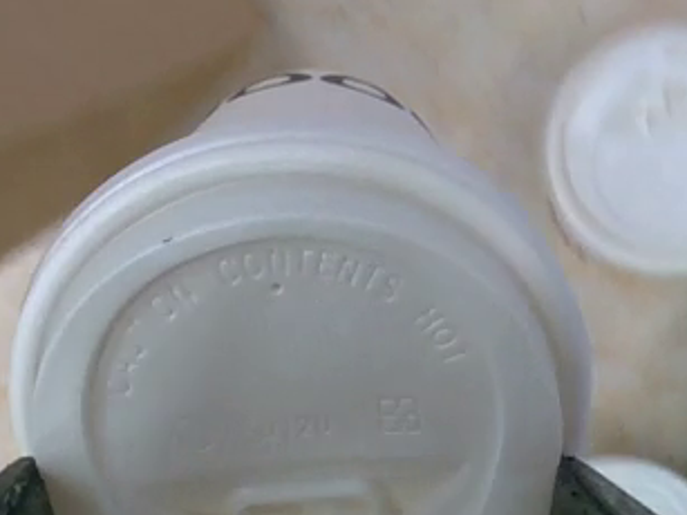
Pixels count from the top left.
Find a takeout coffee. Give the pixel, then the depth in cm. (300, 370), 13.7cm
Distance, the point at (206, 363) to the point at (193, 189)? Tell me briefly. Roughly 2.5cm in a straight line.
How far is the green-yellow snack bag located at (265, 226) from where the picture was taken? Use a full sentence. I'd need a view that shows the green-yellow snack bag, and this one doesn't.
Distance of the point at (603, 61) from the lens? Tell me briefly. It's roughly 35.8cm from the lens.
